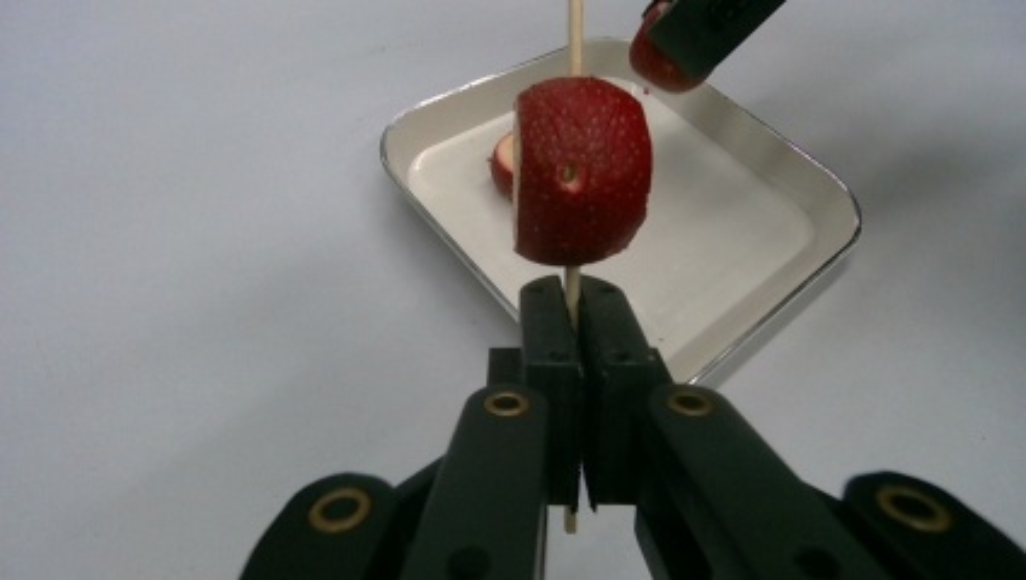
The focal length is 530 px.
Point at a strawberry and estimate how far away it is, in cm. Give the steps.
Location: (581, 175)
Endpoints: (583, 78), (583, 262)
Span in pixels = 262 - 78 = 184 px
True span ~ 3.0 cm
Distance = focal length * true span / span in pixels = 530 * 3.0 / 184 = 8.6 cm
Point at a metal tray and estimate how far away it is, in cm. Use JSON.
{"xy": [753, 223], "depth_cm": 21.7}
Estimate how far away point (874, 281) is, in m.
0.209
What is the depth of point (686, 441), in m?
0.063
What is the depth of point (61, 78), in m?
0.230
